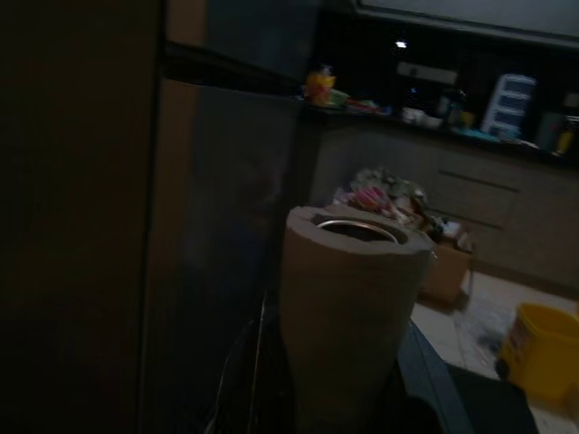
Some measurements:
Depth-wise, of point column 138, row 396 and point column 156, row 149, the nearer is point column 156, row 149.
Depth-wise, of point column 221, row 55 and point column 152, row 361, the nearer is point column 221, row 55.
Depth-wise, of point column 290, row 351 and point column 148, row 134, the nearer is point column 290, row 351.
